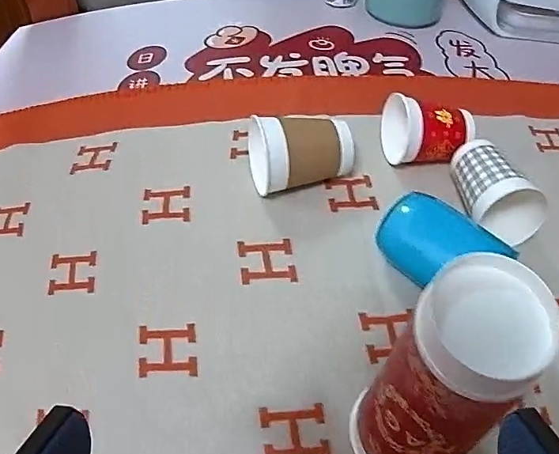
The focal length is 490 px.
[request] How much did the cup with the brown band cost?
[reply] I can't tell the cup's price from the photo.
[request] Need depth of the small red cup located at 426,128 from the camera. Reply in plain English.
[reply] Measured from the camera, the small red cup located at 426,128 is 468 mm away.
[request] Please compare the spot at 220,378 and the brown-sleeved cup located at 301,152 and say which is nearer to the camera. Reply in plain English.
[reply] Between the spot at 220,378 and the brown-sleeved cup located at 301,152, the one closer to the camera is the spot at 220,378.
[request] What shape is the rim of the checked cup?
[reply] The rim of the checked cup is round.
[request] From where this photo was taken, how far away is the grey checked cup located at 497,190? Reply in plain English.
[reply] In this image, the depth of the grey checked cup located at 497,190 is roughly 402 mm.
[request] Straight-line distance, the spot at 530,13 to the tall red patterned cup located at 438,384? Reply in plain English.
[reply] The estimated distance from the tall red patterned cup located at 438,384 to the spot at 530,13 is 730 mm.
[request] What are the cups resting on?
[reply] A beige cloth with an orange border
